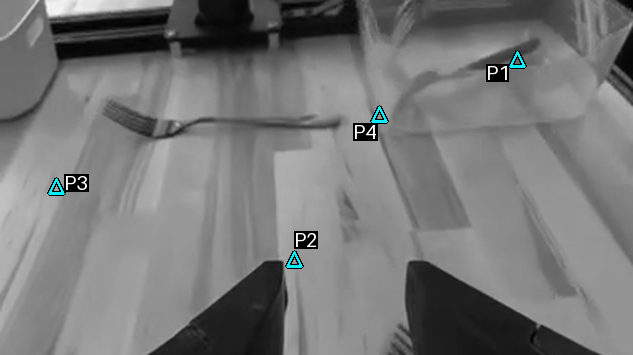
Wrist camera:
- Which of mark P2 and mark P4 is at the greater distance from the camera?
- Mark P4
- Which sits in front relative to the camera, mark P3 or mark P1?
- Mark P3
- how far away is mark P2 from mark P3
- 20.8 cm
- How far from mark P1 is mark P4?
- 15.8 cm
